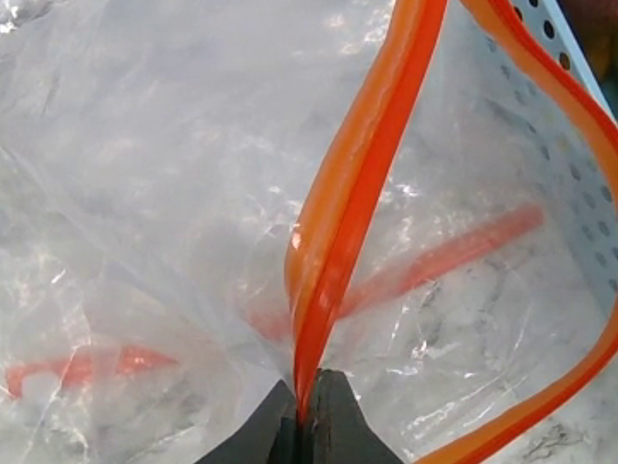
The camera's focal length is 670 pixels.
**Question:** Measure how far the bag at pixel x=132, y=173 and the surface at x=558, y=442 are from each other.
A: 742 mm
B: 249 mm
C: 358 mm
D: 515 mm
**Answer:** B

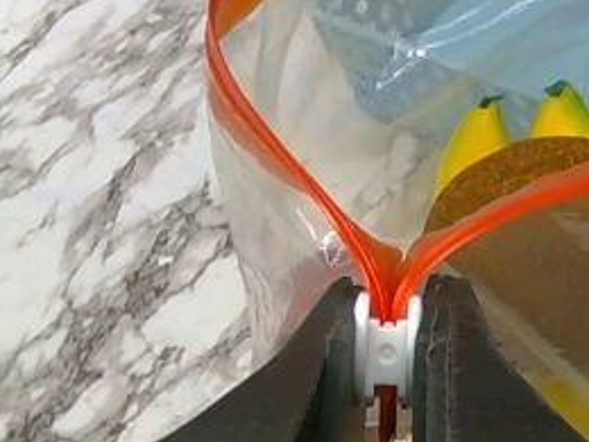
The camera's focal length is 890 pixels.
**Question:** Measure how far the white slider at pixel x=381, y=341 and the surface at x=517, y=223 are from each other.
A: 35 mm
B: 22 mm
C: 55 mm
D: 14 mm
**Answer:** A

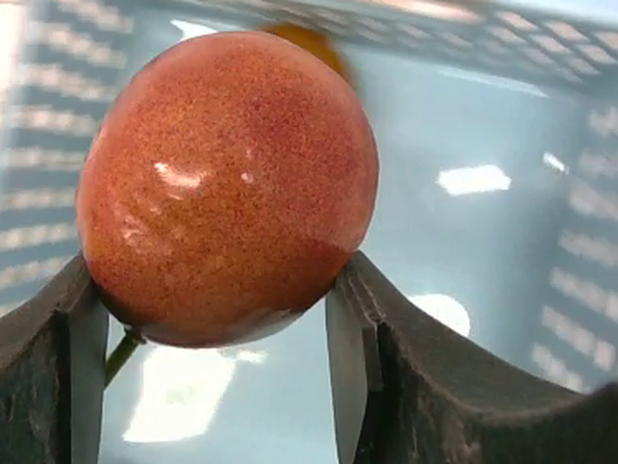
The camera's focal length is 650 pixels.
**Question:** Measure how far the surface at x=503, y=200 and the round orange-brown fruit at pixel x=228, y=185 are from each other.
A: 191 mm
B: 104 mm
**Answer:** A

